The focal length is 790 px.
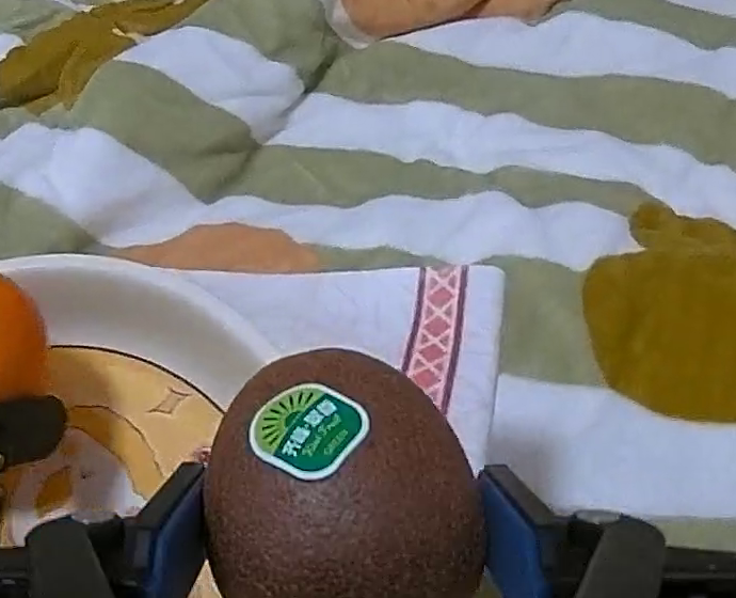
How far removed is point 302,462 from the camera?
0.389 feet

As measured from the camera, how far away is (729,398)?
0.352 m

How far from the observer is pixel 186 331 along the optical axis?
0.789 ft

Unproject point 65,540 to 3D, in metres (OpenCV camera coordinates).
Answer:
(-0.038, 0.031, 0.093)

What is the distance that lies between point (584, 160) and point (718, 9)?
0.268 meters

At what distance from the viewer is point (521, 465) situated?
37.2 cm

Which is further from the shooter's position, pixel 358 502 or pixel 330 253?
pixel 330 253

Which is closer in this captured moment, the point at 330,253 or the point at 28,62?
the point at 330,253

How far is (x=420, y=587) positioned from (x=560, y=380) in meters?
0.291

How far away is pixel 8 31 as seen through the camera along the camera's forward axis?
0.684 m

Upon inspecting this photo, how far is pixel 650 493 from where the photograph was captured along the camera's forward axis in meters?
0.348

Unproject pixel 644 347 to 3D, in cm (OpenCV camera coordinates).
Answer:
(14.1, 2.5, 38.8)

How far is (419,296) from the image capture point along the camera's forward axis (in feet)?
0.929

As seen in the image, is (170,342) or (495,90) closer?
(170,342)

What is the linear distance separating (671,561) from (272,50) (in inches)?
23.31

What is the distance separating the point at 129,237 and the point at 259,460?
0.443m

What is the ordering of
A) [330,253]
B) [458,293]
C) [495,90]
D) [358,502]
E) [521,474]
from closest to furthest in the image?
[358,502]
[458,293]
[521,474]
[330,253]
[495,90]

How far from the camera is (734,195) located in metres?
0.537

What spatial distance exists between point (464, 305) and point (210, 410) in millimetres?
94

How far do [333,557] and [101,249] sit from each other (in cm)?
45.1

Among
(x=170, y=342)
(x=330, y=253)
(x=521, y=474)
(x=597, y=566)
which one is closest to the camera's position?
(x=597, y=566)

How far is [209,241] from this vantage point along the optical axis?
1.668 feet

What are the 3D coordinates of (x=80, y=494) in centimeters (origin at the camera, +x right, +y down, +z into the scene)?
(-8.9, 6.1, 23.1)
